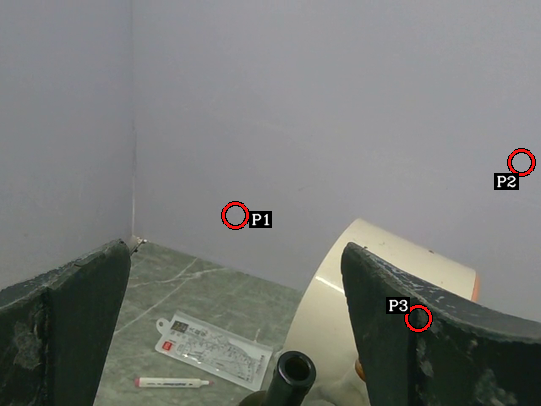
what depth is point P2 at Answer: 21.1 inches
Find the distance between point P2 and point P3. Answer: 22.0 inches
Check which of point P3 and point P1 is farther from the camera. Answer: Point P1
